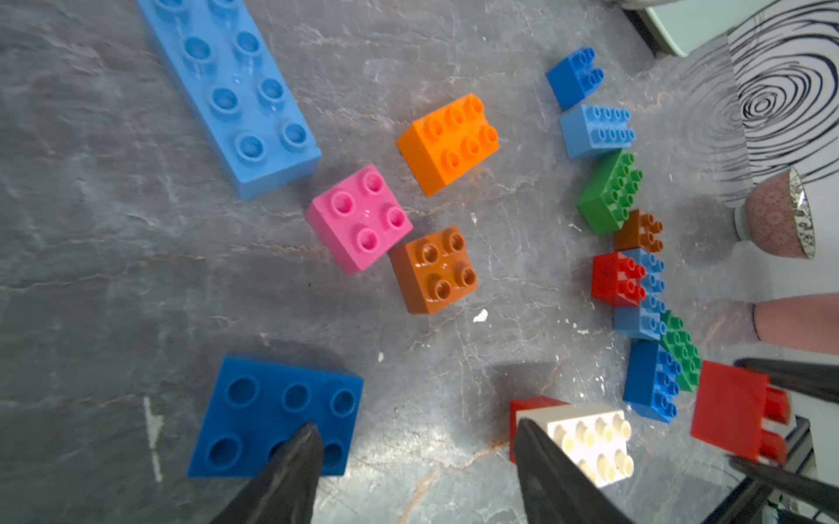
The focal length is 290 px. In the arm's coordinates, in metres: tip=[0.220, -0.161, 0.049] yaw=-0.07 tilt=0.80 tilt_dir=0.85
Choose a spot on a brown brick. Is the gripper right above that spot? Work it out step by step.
Brown brick: at (434, 270)
Going straight down, the gripper lands at: (367, 398)
Offset right in the picture ~ 0.023 m
Offset up in the picture ~ 0.053 m
Picture right, in the arm's axes = (cos(yaw), sin(yaw)) = (cos(-0.07), sin(-0.07)) = (0.998, -0.070)
Picture up, in the arm's axes = (-sin(yaw), cos(yaw)) = (0.070, 0.998)
Move = offset right * picture right + offset up * picture up = 0.023 * (0.998, -0.070) + 0.053 * (0.070, 0.998) = (0.027, 0.051) m
Target = tip + move = (0.220, -0.161) + (0.027, 0.051) = (0.247, -0.110) m
Length of the move = sqrt(0.027**2 + 0.051**2) = 0.058 m
Lined up (within 0.02 m)? 0.058 >= 0.02, so no
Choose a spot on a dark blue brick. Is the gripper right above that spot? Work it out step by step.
Dark blue brick: at (254, 408)
Going straight down, the gripper lands at: (367, 398)
Offset right in the picture ~ -0.046 m
Offset up in the picture ~ 0.008 m, after correcting for the viewing angle (in raw pixels, the point is below the landing spot)
Picture right, in the arm's axes = (cos(yaw), sin(yaw)) = (cos(-0.07), sin(-0.07)) = (0.998, -0.070)
Picture up, in the arm's axes = (-sin(yaw), cos(yaw)) = (0.070, 0.998)
Move = offset right * picture right + offset up * picture up = -0.046 * (0.998, -0.070) + 0.008 * (0.070, 0.998) = (-0.045, 0.011) m
Target = tip + move = (0.220, -0.161) + (-0.045, 0.011) = (0.175, -0.150) m
Length of the move = sqrt((-0.045)**2 + 0.011**2) = 0.046 m
Lined up (within 0.02 m)? 0.046 >= 0.02, so no
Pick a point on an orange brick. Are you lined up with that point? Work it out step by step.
Orange brick: at (449, 143)
Going straight down, the gripper lands at: (367, 398)
Offset right in the picture ~ 0.034 m
Offset up in the picture ~ 0.114 m
Picture right, in the arm's axes = (cos(yaw), sin(yaw)) = (cos(-0.07), sin(-0.07)) = (0.998, -0.070)
Picture up, in the arm's axes = (-sin(yaw), cos(yaw)) = (0.070, 0.998)
Move = offset right * picture right + offset up * picture up = 0.034 * (0.998, -0.070) + 0.114 * (0.070, 0.998) = (0.042, 0.111) m
Target = tip + move = (0.220, -0.161) + (0.042, 0.111) = (0.262, -0.050) m
Length of the move = sqrt(0.042**2 + 0.111**2) = 0.119 m
Lined up (within 0.02 m)? 0.119 >= 0.02, so no
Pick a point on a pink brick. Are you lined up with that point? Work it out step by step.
Pink brick: at (358, 217)
Going straight down, the gripper lands at: (367, 398)
Offset right in the picture ~ -0.012 m
Offset up in the picture ~ 0.071 m
Picture right, in the arm's axes = (cos(yaw), sin(yaw)) = (cos(-0.07), sin(-0.07)) = (0.998, -0.070)
Picture up, in the arm's axes = (-sin(yaw), cos(yaw)) = (0.070, 0.998)
Move = offset right * picture right + offset up * picture up = -0.012 * (0.998, -0.070) + 0.071 * (0.070, 0.998) = (-0.007, 0.072) m
Target = tip + move = (0.220, -0.161) + (-0.007, 0.072) = (0.213, -0.089) m
Length of the move = sqrt((-0.007)**2 + 0.072**2) = 0.072 m
Lined up (within 0.02 m)? 0.072 >= 0.02, so no
